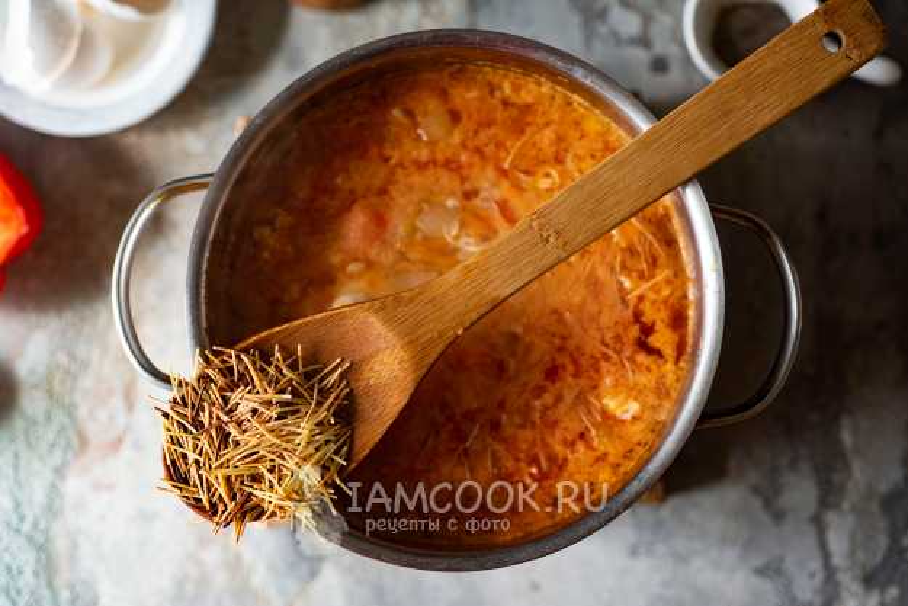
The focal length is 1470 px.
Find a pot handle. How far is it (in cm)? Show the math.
Location: (788, 323)
Opposite edges: (759, 413), (770, 230)
Size in the image = √((770 − 759)² + (413 − 230)²) = 183 px
Physical size ≈ 7.1 cm
Depth = focal length × physical size / size in the image = 1470 × 7.1 / 183 = 57.0 cm
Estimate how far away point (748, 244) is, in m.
0.636
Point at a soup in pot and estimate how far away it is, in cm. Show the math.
Location: (526, 352)
Opposite edges: (369, 82), (587, 509)
Size in the image = √((587 − 369)² + (509 − 82)²) = 479 px
Physical size ≈ 19.2 cm
Depth = focal length × physical size / size in the image = 1470 × 19.2 / 479 = 58.9 cm
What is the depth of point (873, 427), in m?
0.635
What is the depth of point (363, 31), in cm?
64.6
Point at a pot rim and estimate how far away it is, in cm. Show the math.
Location: (696, 252)
Opposite edges: (321, 64), (657, 478)
Size in the image = √((657 − 321)² + (478 − 64)²) = 533 px
Physical size ≈ 20.2 cm
Depth = focal length × physical size / size in the image = 1470 × 20.2 / 533 = 55.7 cm
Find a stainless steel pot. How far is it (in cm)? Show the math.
Location: (414, 54)
Opposite edges: (159, 188), (792, 356)
Size in the image = √((792 − 159)² + (356 − 188)²) = 655 px
Physical size ≈ 25.2 cm
Depth = focal length × physical size / size in the image = 1470 × 25.2 / 655 = 56.6 cm
